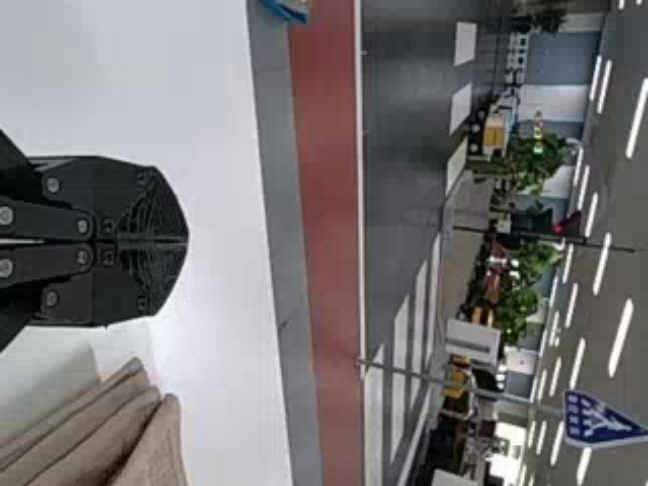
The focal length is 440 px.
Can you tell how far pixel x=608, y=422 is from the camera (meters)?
2.82 metres
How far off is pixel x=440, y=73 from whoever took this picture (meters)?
5.27 metres
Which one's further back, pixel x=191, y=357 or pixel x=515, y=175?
Pixel x=515, y=175
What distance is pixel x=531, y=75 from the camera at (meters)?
13.18 metres
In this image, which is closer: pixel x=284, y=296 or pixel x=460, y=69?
Pixel x=284, y=296
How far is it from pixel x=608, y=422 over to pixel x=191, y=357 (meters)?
3.31 metres
